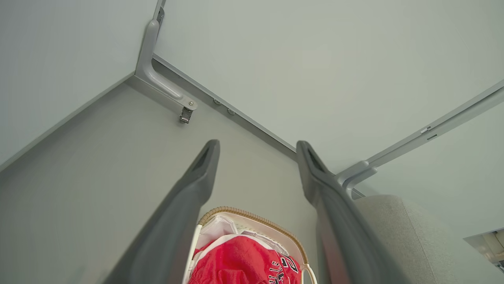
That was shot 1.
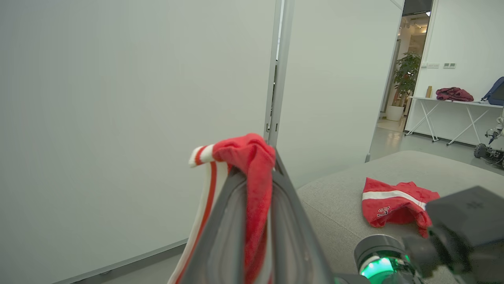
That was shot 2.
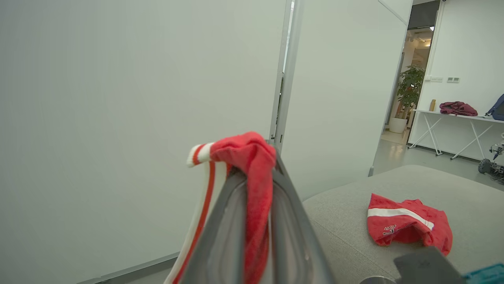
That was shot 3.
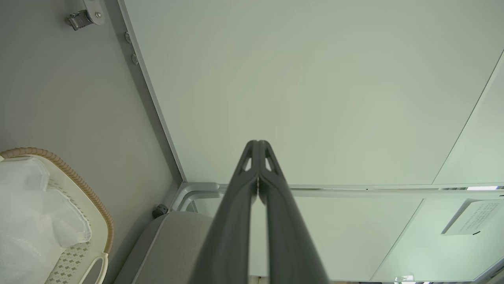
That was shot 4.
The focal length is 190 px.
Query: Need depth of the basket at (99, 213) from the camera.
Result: around 0.398m
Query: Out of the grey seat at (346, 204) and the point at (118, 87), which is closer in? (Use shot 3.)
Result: the point at (118, 87)
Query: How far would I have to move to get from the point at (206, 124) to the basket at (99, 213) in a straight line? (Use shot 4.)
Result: around 0.439m
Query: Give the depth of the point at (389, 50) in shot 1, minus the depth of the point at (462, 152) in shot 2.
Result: -2.253m
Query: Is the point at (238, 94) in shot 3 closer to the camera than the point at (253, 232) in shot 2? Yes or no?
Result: no
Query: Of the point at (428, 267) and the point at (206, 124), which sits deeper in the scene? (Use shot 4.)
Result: the point at (428, 267)
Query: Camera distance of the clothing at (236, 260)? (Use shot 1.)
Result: around 0.377m
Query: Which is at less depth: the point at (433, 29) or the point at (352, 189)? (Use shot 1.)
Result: the point at (433, 29)
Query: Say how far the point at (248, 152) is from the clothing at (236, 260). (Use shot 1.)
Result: around 0.443m
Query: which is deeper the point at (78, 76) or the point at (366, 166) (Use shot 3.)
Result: the point at (366, 166)
